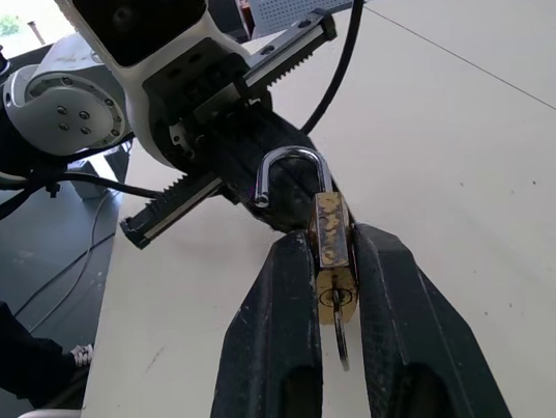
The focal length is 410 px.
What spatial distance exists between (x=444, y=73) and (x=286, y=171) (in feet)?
1.15

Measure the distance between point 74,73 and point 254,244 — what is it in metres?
0.15

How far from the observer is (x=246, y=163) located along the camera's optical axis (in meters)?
0.15

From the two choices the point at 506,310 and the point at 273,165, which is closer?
the point at 273,165

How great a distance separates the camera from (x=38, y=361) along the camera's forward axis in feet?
3.06

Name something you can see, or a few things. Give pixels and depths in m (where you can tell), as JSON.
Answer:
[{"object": "small key", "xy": [340, 340]}, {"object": "brass padlock", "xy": [331, 256], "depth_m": 0.089}]

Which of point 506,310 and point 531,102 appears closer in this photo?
point 506,310

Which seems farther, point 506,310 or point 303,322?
point 506,310

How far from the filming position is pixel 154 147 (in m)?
0.18

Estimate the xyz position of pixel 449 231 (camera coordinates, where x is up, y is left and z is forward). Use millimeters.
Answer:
(-14, -110, 255)

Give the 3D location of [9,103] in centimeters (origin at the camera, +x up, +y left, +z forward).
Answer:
(6.1, 15.4, 23.2)

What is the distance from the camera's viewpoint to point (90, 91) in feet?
0.73

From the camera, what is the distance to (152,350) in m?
0.25

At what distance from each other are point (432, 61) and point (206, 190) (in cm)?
36.9

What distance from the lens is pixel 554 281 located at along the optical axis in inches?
8.36

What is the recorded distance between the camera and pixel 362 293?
82mm

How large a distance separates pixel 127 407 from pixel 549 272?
24.5cm

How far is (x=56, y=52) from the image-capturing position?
0.23m
